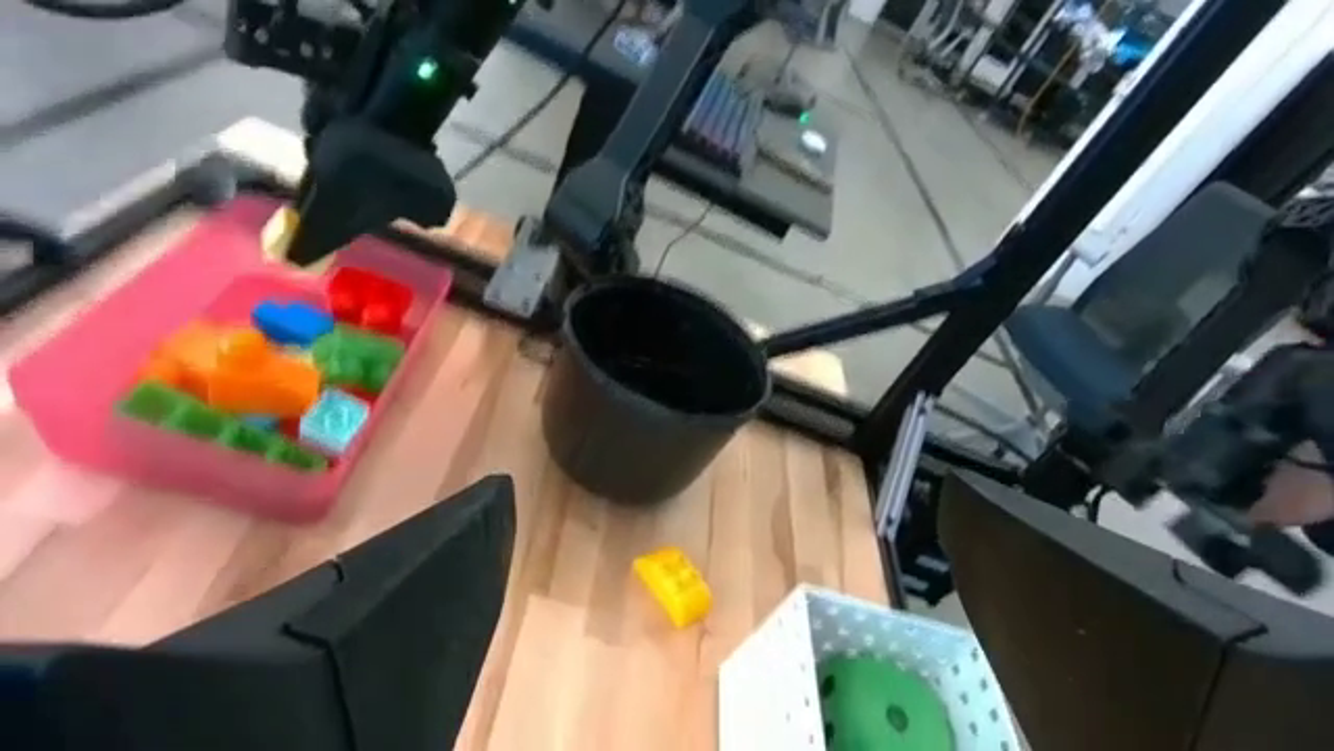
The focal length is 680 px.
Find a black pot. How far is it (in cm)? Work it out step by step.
Pixel: (659, 366)
Opposite edges: (560, 468), (709, 302)
Size in pixels = sqrt((709 - 560)^2 + (468 - 302)^2) = 223 px
Actual size: about 19.3 cm
Depth = focal length * actual size / size in pixels = 680 * 19.3 / 223 = 58.9 cm
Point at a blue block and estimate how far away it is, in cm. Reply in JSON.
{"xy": [294, 322], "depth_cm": 52.5}
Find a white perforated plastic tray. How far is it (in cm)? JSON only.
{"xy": [776, 720], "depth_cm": 39.2}
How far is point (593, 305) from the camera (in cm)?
56.0
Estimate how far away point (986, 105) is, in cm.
533.5
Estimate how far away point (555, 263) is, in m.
0.679
